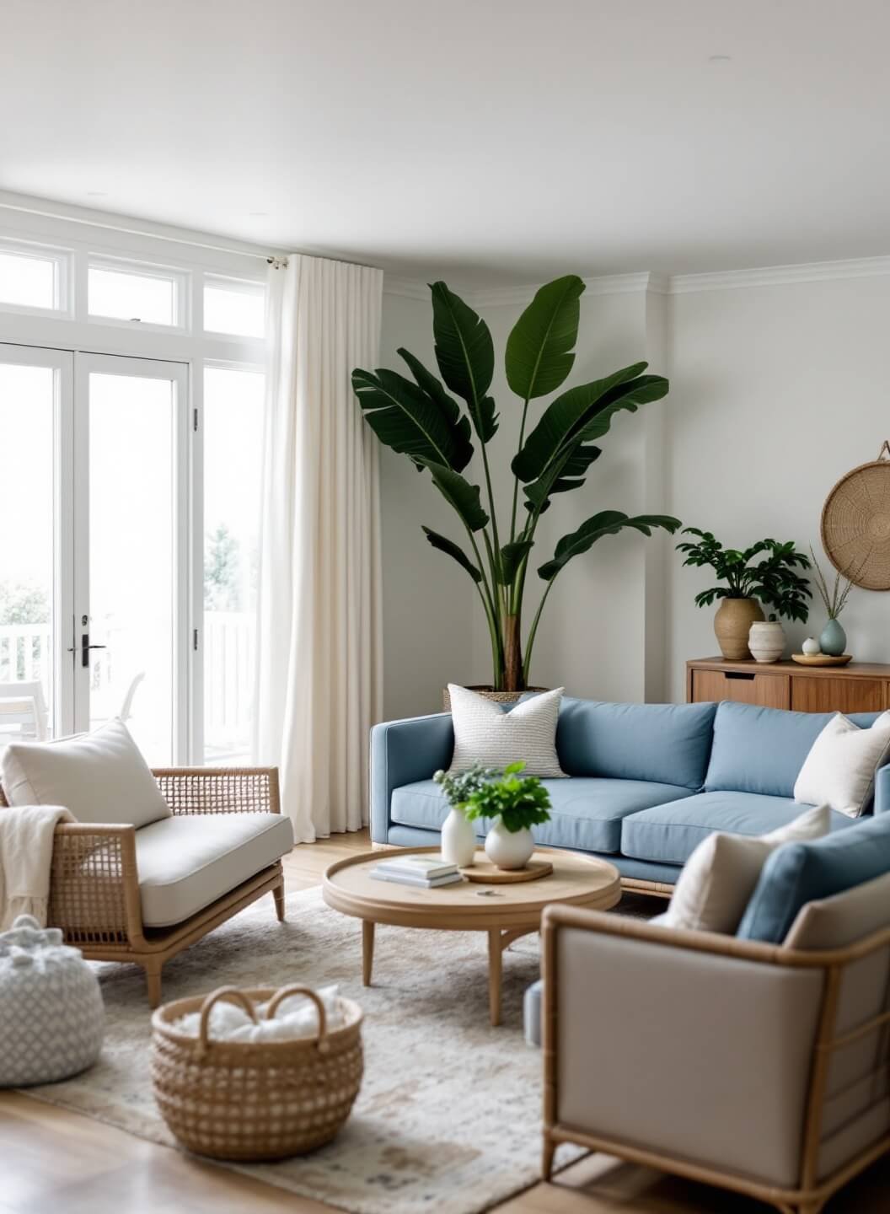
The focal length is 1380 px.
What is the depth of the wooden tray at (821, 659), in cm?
657.4
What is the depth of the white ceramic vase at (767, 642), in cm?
676.2
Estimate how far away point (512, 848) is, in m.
4.344
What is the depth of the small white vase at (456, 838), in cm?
442.6
